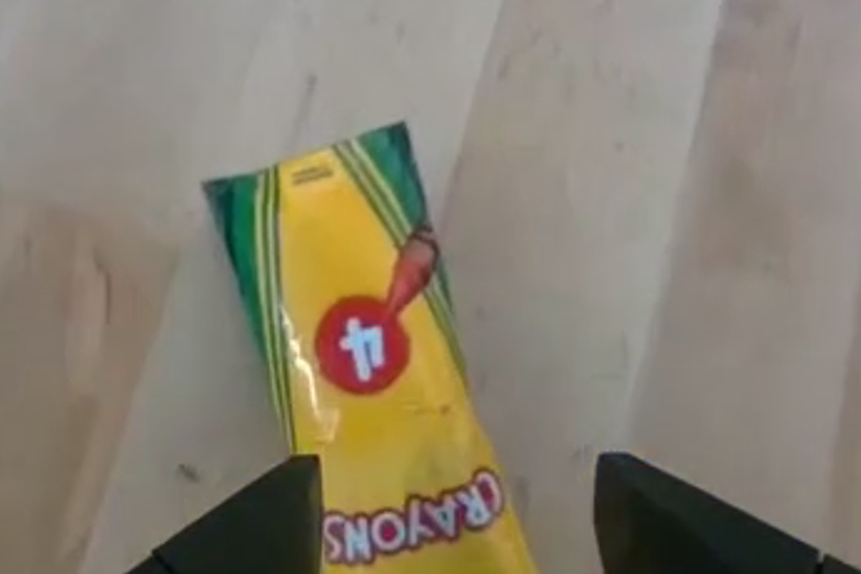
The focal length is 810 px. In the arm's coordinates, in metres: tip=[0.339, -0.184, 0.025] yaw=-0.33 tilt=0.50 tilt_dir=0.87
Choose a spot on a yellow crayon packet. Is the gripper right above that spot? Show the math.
Yellow crayon packet: at (395, 445)
Where the gripper would land: (439, 477)
Offset right in the image ≈ -0.007 m
Offset up in the image ≈ 0.005 m
Image right, in the arm's axes = (cos(yaw), sin(yaw)) = (cos(-0.33), sin(-0.33)) = (0.946, -0.324)
Image up, in the arm's axes = (-sin(yaw), cos(yaw)) = (0.324, 0.946)
Move = offset right × image right + offset up × image up = -0.007 × (0.946, -0.324) + 0.005 × (0.324, 0.946) = (-0.005, 0.007) m
New position = tip + move = (0.339, -0.184) + (-0.005, 0.007) = (0.334, -0.177) m
Distance to move = √((-0.005)² + 0.007²) = 0.009 m
Lined up (within 0.02 m)? 0.009 < 0.02, so yes
